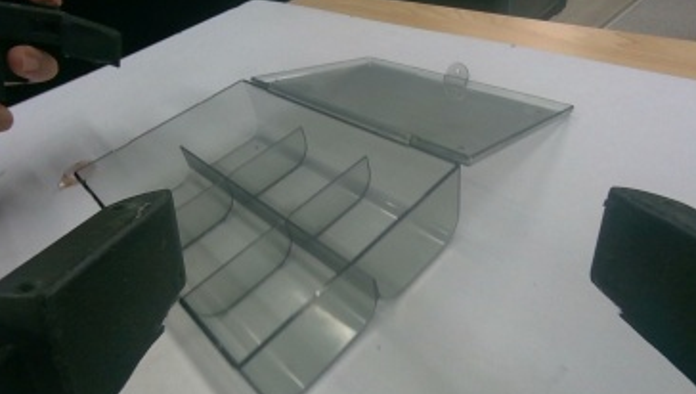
(1) is the surface at (484, 345) nearer to camera compared to the surface at (220, 261)
Solution: yes
(2) is the surface at (322, 343) nearer to camera compared to the surface at (209, 356)
Solution: yes
(3) is the surface at (136, 173) nearer to camera compared to the surface at (494, 249)
Solution: no
(4) How far from the camera would you say the surface at (352, 331) is, in cm? Don't use digits.
Solution: eighteen centimetres
(5) how far is the surface at (352, 331) from the surface at (494, 249) in real life
(in cm) Don't use digits.
Solution: eight centimetres
